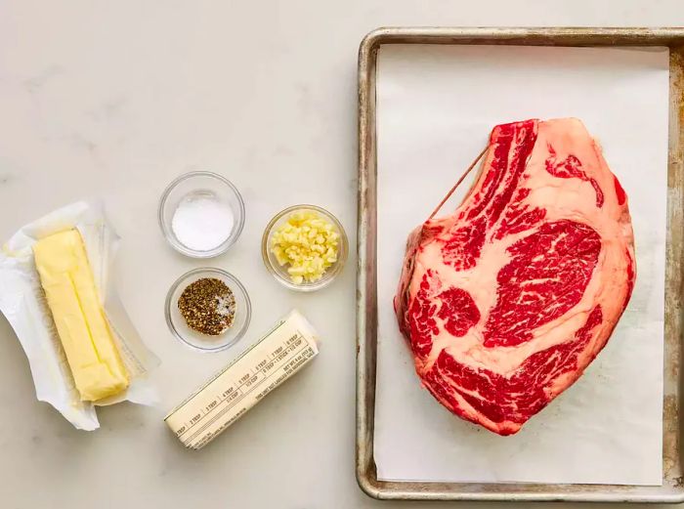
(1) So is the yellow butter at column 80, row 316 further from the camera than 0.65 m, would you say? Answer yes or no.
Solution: Yes
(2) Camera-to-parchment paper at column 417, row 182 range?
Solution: 0.867 m
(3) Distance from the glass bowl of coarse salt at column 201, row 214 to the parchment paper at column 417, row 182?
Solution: 0.158 m
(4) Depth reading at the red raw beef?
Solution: 0.820 m
